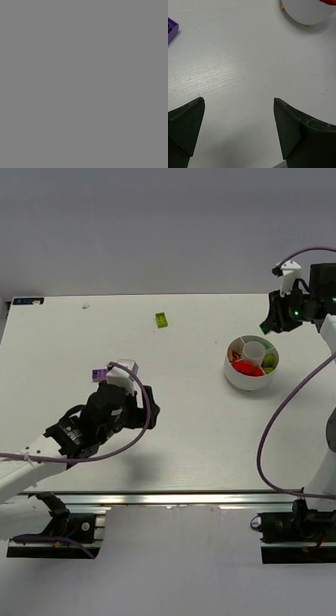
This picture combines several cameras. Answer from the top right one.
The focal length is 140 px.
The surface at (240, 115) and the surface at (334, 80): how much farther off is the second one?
10.1 centimetres.
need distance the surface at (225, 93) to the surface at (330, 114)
28.3 centimetres.
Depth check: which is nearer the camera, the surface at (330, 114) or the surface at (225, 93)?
The surface at (225, 93).
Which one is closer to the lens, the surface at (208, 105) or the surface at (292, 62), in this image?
The surface at (208, 105).
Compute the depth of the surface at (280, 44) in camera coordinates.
36.2 centimetres.
